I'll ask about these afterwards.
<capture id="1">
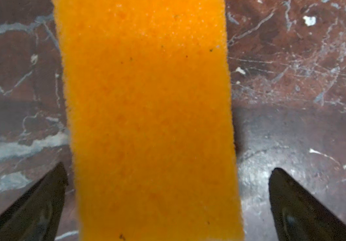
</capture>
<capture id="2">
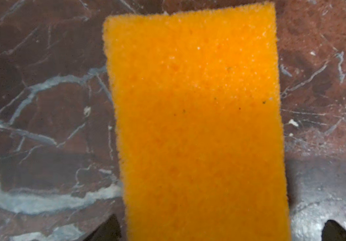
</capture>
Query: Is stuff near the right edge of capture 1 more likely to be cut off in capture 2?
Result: Yes.
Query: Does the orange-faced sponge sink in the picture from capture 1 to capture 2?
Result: Yes.
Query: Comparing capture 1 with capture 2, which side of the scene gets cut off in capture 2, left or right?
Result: Right.
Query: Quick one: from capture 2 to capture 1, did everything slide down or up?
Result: Up.
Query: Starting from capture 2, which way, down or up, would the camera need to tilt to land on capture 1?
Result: Down.
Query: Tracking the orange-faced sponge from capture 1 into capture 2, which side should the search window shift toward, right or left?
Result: Right.
